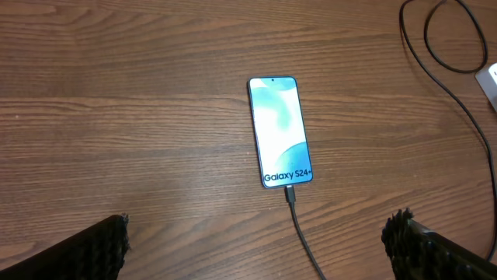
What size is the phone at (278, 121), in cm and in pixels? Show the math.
Actual size ≈ 15.6 cm
Opposite edges: (272, 77), (288, 184)
Size in the image = sqrt((288 - 272)^2 + (184 - 77)^2) = 108 px
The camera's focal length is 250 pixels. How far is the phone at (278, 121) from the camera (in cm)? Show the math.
Depth = focal length * actual size / size in the image = 250 * 15.6 / 108 = 36.1 cm
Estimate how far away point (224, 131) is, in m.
0.347
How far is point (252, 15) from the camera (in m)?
0.395
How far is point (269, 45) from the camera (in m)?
0.393
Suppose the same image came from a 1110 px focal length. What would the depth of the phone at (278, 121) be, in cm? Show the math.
Depth = focal length * actual size / size in the image = 1110 * 15.6 / 108 = 160.3 cm
